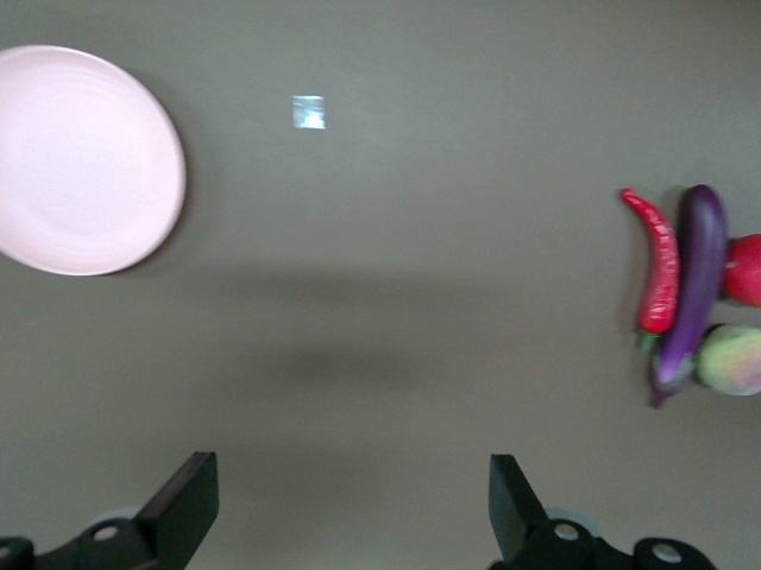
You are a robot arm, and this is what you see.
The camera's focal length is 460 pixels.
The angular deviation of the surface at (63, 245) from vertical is 68 deg.
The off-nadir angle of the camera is 12 deg.
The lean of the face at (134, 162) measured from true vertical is 89 deg.
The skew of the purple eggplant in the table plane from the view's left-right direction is 86 deg.
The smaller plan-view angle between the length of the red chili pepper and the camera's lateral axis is 77 deg.
